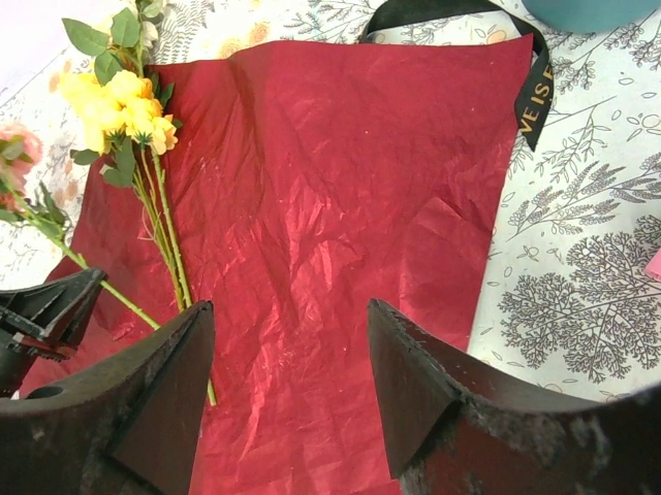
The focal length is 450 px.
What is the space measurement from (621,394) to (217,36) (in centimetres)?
47.6

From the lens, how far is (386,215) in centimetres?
34.1

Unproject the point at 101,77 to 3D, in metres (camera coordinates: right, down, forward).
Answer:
(-0.262, -0.195, 0.490)

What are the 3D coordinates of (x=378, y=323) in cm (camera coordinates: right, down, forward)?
(1.4, 2.2, 13.2)

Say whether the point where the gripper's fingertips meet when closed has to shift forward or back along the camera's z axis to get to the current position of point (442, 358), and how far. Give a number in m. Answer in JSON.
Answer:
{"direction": "back", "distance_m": 0.054}

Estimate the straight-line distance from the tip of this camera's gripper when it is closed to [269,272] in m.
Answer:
0.253

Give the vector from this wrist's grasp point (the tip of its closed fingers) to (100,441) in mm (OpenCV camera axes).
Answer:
(-19, 8, -88)

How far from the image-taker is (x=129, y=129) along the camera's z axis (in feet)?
1.519

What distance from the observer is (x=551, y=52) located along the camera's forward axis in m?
0.306

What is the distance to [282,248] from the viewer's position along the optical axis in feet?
1.269

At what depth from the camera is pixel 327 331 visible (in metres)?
0.363

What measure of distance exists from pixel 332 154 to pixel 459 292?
14.7 cm

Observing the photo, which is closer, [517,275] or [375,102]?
[517,275]

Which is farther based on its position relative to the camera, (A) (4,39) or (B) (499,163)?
(A) (4,39)

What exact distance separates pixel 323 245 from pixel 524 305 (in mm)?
152

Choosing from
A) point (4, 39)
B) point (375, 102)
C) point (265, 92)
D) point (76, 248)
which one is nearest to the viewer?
point (375, 102)

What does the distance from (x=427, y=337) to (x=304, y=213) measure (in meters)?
0.272

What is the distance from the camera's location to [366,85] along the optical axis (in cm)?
36.2

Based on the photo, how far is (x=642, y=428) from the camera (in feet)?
0.127

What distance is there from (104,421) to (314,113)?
1.124 ft

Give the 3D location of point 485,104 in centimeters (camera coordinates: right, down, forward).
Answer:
(10.7, -9.9, 31.9)

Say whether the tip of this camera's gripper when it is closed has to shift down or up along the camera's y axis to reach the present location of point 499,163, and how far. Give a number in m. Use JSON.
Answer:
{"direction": "up", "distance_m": 0.077}

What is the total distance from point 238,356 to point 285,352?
56 millimetres

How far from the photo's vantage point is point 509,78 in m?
0.312

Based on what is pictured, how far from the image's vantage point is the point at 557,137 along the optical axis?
29.9 centimetres

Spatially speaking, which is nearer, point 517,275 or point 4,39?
point 517,275

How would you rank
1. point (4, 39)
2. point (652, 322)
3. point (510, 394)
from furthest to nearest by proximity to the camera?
1. point (4, 39)
2. point (652, 322)
3. point (510, 394)
